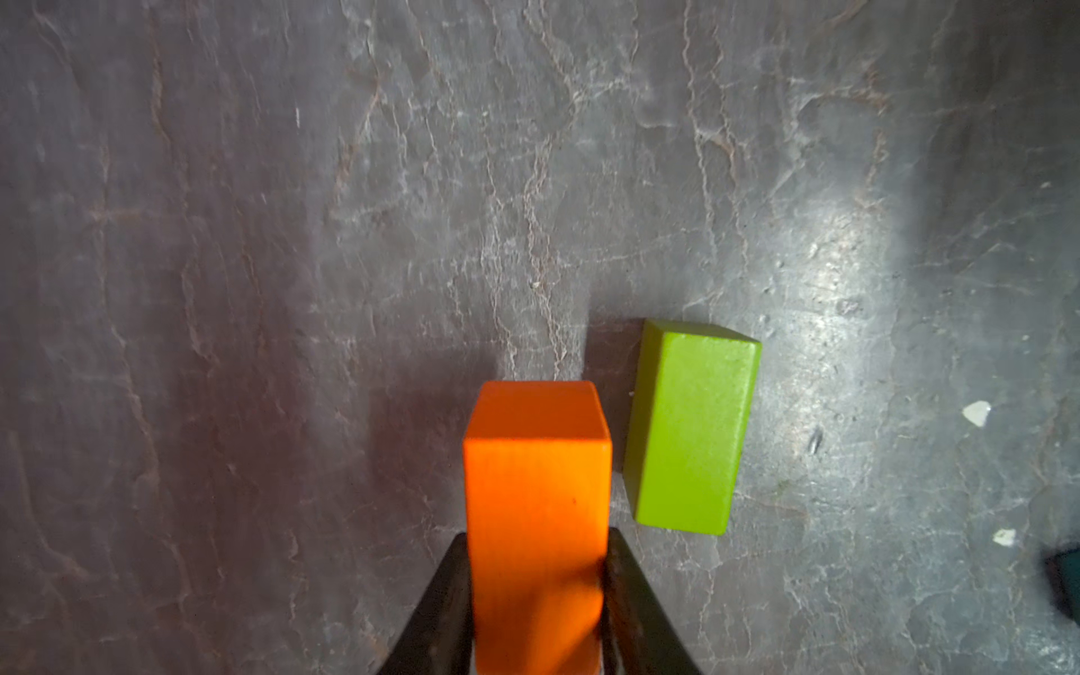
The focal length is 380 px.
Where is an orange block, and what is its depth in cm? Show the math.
Pixel: (538, 439)
Opposite edges: (467, 528), (607, 528)
Span in pixels = 607 − 467 = 140 px
Physical span ≈ 2.8 cm
Distance = focal length × physical span / span in pixels = 380 × 2.8 / 140 = 7.6 cm
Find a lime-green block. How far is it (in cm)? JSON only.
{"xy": [699, 361], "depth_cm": 11.4}
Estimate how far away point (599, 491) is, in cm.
7.5
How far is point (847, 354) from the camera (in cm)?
13.7
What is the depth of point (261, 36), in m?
0.14
